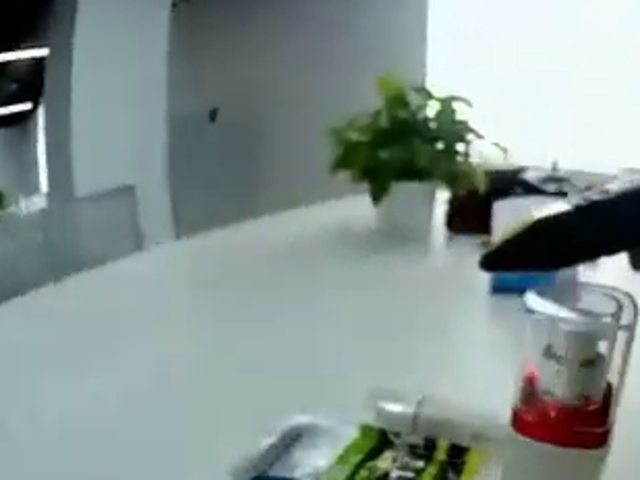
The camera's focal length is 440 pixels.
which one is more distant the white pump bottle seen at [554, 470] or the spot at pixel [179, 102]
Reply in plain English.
When the white pump bottle seen at [554, 470] and the spot at pixel [179, 102] are compared by camera distance, the farther is the spot at pixel [179, 102].
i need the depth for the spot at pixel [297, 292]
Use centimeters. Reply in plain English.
Measured from the camera, the spot at pixel [297, 292] is 65.2 cm away.
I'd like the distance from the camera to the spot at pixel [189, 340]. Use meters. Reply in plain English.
From the lens, the spot at pixel [189, 340] is about 0.517 m away.
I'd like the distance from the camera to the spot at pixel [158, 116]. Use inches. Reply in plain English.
Measured from the camera, the spot at pixel [158, 116] is 102.6 in away.
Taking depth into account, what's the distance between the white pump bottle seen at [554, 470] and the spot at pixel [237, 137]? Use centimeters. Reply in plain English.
The segment joining the white pump bottle seen at [554, 470] and the spot at pixel [237, 137] has a length of 304.3 cm.
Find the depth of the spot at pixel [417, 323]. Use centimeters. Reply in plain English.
Measured from the camera, the spot at pixel [417, 323] is 50.9 cm away.
